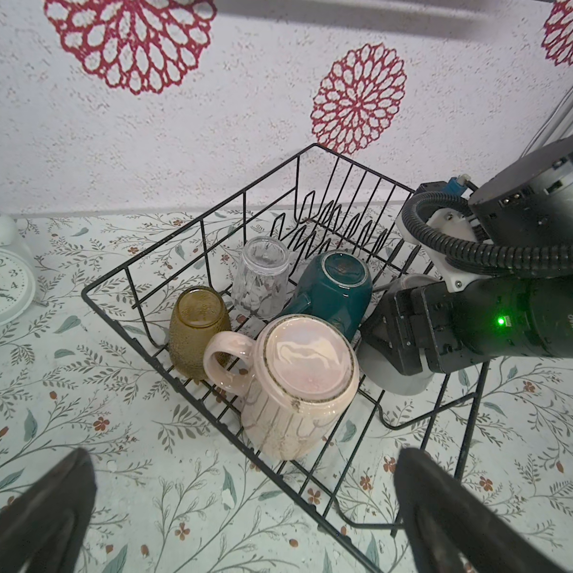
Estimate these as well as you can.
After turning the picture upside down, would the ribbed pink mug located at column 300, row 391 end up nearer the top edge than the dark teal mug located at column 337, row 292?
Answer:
yes
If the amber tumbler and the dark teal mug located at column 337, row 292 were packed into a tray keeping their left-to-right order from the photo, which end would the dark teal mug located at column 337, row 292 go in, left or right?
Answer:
right
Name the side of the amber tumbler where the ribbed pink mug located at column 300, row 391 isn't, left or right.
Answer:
left
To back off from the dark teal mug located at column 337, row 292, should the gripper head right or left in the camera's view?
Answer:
left
